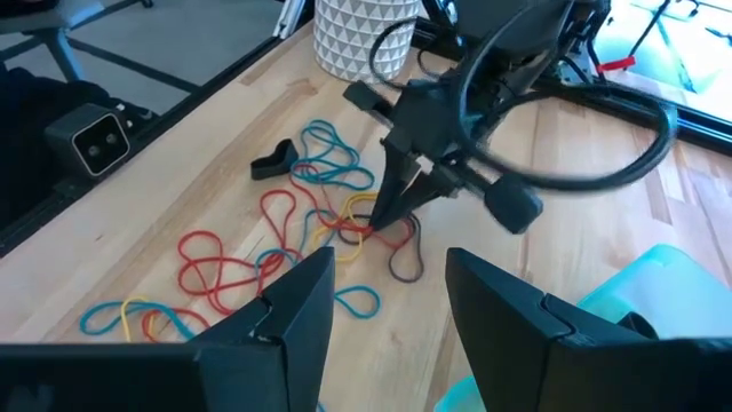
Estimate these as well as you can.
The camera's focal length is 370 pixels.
Q1. Left of the end effector or right of it, where's the white pot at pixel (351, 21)?
A1. left

Q2. Advance the TCP 900 mm along its approach direction: would it remain short of the white pot?
A2. nope

